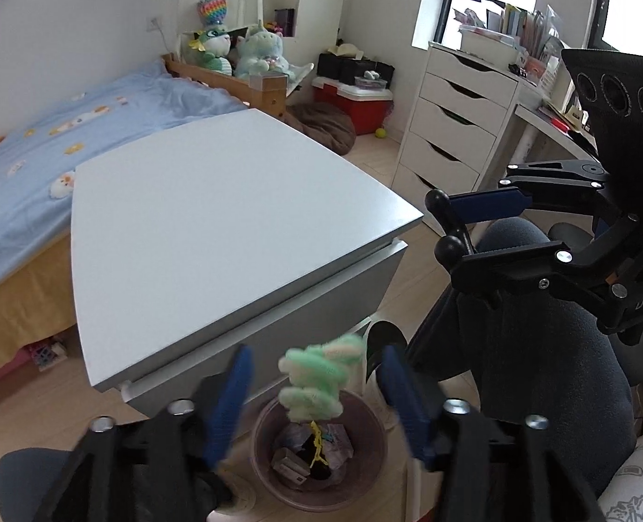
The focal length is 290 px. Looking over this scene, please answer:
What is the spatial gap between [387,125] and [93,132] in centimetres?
161.1

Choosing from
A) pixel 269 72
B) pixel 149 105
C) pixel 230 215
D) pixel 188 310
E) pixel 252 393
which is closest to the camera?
pixel 188 310

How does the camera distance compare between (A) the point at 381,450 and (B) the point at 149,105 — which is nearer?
(A) the point at 381,450

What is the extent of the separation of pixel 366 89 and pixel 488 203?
1.60 m

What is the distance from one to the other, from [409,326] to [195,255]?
2.301 ft

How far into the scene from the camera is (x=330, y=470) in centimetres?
45.2

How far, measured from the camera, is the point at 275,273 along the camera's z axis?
8.72 inches

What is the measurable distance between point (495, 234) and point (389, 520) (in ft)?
1.99

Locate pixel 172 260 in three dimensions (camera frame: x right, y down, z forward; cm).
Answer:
(-12.4, -0.2, 21.7)

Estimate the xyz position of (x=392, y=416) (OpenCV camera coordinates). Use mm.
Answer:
(156, 334, 541)

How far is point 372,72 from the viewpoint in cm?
136.0

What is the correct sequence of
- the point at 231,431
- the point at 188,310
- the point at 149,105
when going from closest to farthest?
the point at 231,431 → the point at 188,310 → the point at 149,105

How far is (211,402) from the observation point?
76mm

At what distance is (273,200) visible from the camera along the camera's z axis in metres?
0.28

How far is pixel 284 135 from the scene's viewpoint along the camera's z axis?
0.40m

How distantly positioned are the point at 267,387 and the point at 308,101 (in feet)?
5.68

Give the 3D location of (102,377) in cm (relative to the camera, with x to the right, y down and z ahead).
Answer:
(-14.9, 7.6, 14.1)

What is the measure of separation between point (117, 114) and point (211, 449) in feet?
3.54

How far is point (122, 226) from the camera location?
9.33 inches

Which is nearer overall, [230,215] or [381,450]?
[230,215]

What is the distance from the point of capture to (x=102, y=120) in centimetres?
67.6

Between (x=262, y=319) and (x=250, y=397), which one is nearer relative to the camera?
(x=262, y=319)

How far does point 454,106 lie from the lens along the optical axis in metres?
0.79
